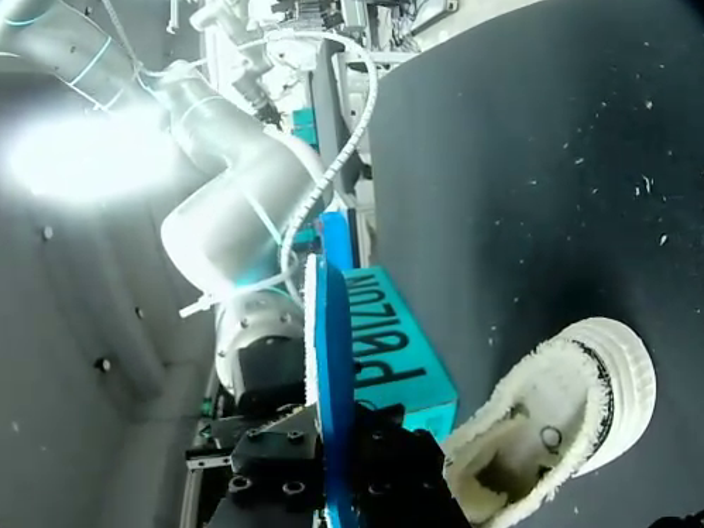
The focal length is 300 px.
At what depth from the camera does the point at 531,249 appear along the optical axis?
0.588 feet

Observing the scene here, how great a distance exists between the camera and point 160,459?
2062 mm

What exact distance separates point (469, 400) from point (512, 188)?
0.231 meters

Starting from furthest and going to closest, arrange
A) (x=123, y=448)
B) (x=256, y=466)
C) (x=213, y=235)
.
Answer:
1. (x=123, y=448)
2. (x=213, y=235)
3. (x=256, y=466)

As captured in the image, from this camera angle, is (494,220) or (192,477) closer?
(494,220)

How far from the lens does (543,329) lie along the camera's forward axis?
170 millimetres

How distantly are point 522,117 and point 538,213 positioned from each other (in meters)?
0.066

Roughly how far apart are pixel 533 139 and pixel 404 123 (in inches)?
10.28

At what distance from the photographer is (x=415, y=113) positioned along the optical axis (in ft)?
1.101

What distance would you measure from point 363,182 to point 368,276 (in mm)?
909

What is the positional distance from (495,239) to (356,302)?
0.347 meters

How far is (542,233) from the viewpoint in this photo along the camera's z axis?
165mm

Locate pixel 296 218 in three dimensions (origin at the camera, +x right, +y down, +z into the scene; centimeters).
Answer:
(-5.2, -4.4, 27.8)

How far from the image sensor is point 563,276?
0.149 metres

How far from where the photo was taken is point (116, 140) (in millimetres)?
2289

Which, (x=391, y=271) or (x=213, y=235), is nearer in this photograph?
(x=213, y=235)

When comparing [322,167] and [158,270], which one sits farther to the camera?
[158,270]

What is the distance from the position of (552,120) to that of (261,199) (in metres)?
0.238

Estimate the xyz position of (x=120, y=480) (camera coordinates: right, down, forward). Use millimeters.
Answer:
(-2346, 2104, 1696)

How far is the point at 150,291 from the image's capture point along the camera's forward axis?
10.412ft

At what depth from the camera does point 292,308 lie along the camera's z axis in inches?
10.37

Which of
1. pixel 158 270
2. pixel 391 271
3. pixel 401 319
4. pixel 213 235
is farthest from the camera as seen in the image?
pixel 158 270

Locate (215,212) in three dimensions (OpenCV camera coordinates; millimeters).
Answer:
(-122, -49, 247)
